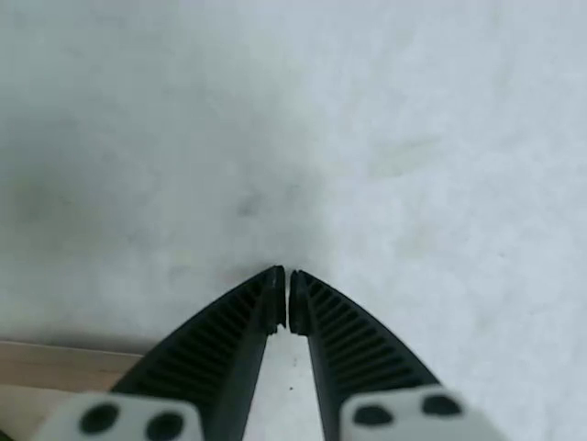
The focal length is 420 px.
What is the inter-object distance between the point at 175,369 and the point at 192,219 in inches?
2.19

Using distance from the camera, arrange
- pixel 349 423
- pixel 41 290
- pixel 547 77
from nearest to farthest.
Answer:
pixel 349 423 < pixel 547 77 < pixel 41 290

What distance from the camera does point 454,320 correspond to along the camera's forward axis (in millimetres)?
136

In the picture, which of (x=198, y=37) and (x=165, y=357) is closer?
(x=165, y=357)

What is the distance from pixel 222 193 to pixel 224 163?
10mm

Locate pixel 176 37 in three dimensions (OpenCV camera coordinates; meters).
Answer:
(-0.030, -0.048, 0.113)

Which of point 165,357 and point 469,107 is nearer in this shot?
point 165,357

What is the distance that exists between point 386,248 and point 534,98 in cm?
5.7

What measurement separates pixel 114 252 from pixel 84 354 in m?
0.04

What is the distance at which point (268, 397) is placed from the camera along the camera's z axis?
0.486 feet

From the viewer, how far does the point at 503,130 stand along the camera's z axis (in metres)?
0.12

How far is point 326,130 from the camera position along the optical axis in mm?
120

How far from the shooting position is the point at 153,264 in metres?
0.14

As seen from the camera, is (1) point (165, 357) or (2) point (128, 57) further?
(2) point (128, 57)

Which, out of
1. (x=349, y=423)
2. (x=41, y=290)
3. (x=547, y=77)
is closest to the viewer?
(x=349, y=423)

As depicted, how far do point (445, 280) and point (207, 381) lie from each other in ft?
0.27

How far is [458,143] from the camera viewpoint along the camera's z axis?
11.7cm

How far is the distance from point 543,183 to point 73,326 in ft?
0.52

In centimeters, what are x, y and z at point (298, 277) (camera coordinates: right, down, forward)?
(0.3, 1.9, 12.3)

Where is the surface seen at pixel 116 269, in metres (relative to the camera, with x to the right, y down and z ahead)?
(-0.057, 0.018, 0.139)

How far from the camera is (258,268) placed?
13.3 centimetres

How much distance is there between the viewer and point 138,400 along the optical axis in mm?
71

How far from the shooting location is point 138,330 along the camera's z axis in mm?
148
